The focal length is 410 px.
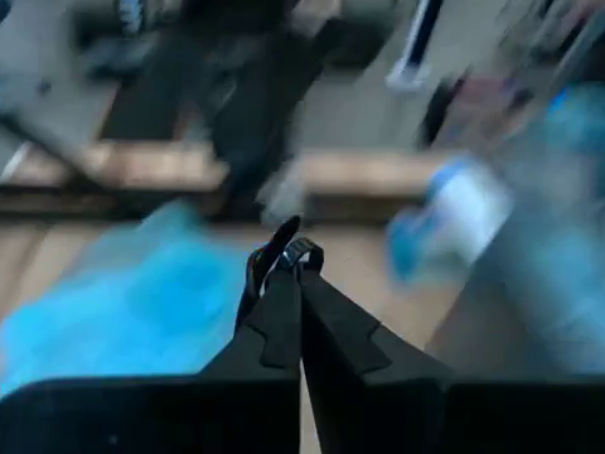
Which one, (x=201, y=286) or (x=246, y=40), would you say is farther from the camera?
(x=201, y=286)

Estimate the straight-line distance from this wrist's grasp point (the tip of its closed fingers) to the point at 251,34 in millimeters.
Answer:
168

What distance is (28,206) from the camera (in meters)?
0.497

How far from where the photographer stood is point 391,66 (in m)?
3.249

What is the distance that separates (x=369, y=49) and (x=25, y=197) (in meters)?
0.483

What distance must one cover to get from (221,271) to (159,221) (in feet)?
0.425

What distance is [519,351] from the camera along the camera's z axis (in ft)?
0.805

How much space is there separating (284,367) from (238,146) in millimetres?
180

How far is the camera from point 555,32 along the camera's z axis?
326.1 cm

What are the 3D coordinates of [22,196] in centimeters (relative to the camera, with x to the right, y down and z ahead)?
(-37.3, -4.1, 50.5)

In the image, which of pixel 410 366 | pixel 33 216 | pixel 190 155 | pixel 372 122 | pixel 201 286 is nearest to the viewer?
pixel 410 366

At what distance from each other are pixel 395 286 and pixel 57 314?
1.247 ft

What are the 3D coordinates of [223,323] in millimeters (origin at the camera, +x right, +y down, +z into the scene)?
(-72, 87, 363)

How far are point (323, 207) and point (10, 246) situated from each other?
40.8 centimetres

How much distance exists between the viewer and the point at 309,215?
57.6 cm

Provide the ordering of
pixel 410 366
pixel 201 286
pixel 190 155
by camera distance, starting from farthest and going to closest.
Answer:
pixel 190 155
pixel 201 286
pixel 410 366

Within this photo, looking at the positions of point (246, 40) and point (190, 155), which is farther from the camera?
point (190, 155)

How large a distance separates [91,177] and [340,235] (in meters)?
0.337

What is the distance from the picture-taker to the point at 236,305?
14.84 inches

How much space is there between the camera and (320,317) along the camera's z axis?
8.1 centimetres

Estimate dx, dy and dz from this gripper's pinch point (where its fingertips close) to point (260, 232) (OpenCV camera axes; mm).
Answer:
(-59, -10, 441)

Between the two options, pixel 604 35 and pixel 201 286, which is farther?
pixel 604 35

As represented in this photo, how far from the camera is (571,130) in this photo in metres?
0.266

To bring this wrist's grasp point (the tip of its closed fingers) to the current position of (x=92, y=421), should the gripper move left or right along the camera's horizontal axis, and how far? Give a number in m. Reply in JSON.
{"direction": "left", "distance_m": 0.018}

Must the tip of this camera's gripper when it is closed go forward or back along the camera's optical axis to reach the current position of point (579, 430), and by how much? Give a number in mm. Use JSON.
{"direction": "back", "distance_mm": 70}

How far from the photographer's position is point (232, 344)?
67 millimetres

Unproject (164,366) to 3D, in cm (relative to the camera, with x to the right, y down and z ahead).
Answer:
(-11.2, 11.3, 32.1)
